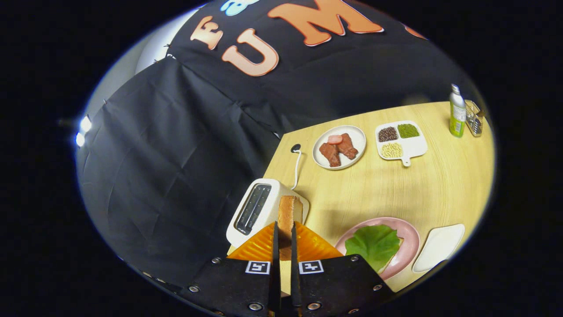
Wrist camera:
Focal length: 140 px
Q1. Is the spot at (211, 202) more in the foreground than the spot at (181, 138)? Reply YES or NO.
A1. NO.

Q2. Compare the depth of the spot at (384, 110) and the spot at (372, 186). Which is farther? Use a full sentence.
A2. Checking the spot at (384, 110) against the spot at (372, 186), the farther from the camera turns out to be the spot at (384, 110).

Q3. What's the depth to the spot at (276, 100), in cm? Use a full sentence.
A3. From where the picture was taken, the spot at (276, 100) is about 80.6 centimetres away.

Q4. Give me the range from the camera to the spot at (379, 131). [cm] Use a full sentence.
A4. Looking through the camera, the spot at (379, 131) is about 40.1 centimetres away.

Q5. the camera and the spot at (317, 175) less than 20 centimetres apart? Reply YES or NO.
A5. NO.

